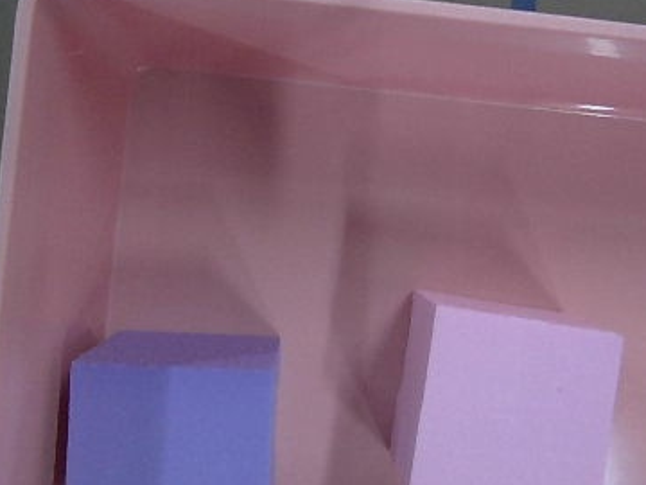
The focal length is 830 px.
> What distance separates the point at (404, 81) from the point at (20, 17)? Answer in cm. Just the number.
14
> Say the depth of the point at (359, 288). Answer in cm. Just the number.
32
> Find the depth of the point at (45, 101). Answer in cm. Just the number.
23
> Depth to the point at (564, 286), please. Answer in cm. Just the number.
33
